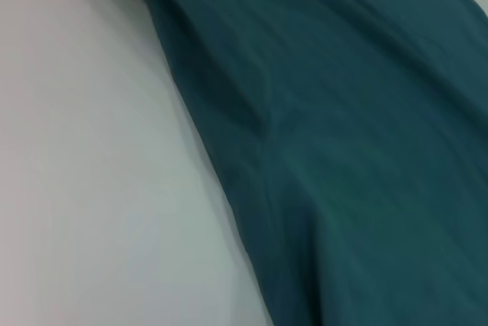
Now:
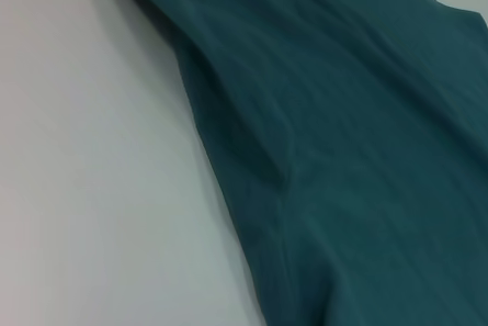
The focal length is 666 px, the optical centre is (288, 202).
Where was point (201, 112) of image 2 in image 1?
[175, 59]
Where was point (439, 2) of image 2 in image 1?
out of view
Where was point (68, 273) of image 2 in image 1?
[43, 212]
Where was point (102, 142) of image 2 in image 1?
[73, 86]
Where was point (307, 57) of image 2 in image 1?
[283, 9]
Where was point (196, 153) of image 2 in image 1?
[172, 98]
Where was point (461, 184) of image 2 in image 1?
[443, 131]
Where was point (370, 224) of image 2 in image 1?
[352, 167]
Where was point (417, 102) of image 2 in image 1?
[396, 53]
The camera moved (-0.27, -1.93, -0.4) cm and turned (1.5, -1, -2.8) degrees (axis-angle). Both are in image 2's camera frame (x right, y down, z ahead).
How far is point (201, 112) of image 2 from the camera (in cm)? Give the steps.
Match in image 1: (175, 59)
Lens distortion: small
With the camera's turn undone = (175, 59) rotated by (-1.5, 1, 2.8) degrees = (194, 72)
Parallax in y = 72 − 112 = -40 px
Pixels from centre = 72 − 202 = -130 px
Depth = (focal length × move down − pixels from centre × move ahead) / parallax = (666 × (-1.93) − (-130) × (-0.4)) / (-40) = (-1285.38 − 52) / (-40) = -1337.38 / (-40) = 33.4 cm
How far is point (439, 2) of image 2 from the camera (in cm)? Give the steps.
Match in image 1: out of view, so can't triangulate
Depth by eye ≈ 78.1 cm
